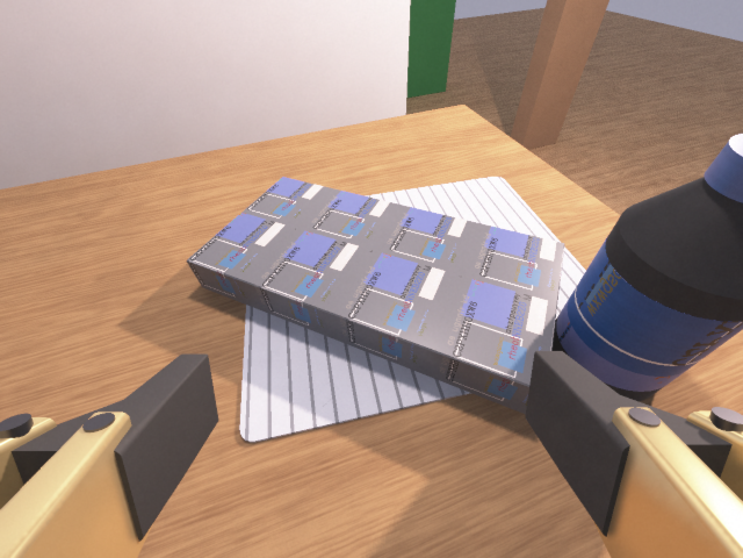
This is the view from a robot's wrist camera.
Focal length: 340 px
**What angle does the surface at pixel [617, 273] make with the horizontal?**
89°

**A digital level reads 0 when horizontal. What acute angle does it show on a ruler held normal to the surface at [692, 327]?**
0°

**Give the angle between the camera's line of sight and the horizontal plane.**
48°

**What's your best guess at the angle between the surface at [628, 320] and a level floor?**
90°

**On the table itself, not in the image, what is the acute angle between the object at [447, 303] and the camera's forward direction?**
63°

